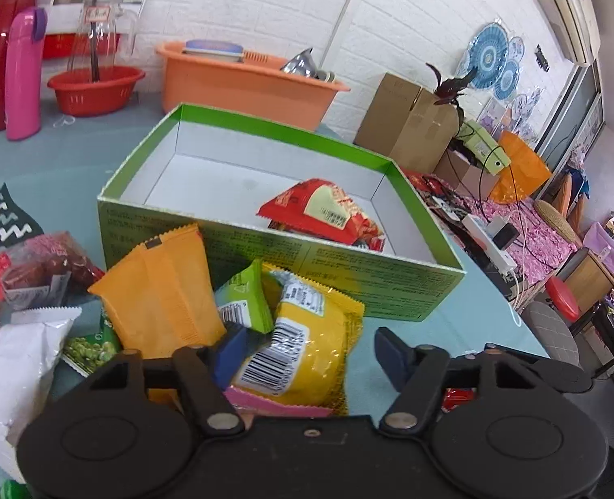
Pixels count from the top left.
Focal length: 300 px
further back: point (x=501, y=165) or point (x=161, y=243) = point (x=501, y=165)
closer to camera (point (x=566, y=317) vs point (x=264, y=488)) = point (x=264, y=488)
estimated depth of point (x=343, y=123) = 83.2 cm
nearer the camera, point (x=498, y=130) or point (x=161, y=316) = point (x=161, y=316)
